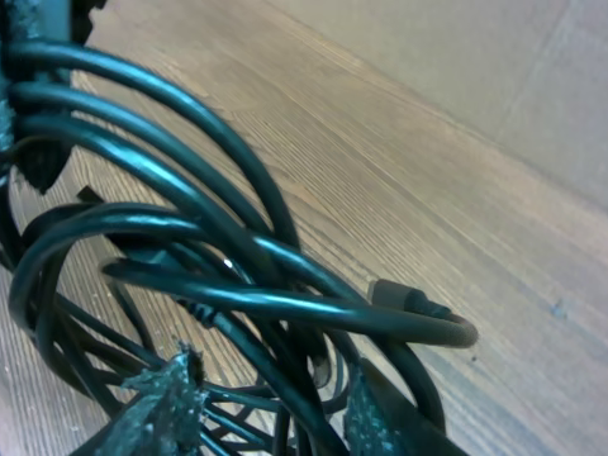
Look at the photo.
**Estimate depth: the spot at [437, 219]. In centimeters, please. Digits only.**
40.7

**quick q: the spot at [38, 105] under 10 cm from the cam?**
yes

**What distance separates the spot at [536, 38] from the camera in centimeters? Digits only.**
43.9

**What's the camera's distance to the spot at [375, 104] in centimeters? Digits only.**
54.7

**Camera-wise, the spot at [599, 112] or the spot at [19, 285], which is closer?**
spot at [19, 285]

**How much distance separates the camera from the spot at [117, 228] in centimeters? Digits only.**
8.6

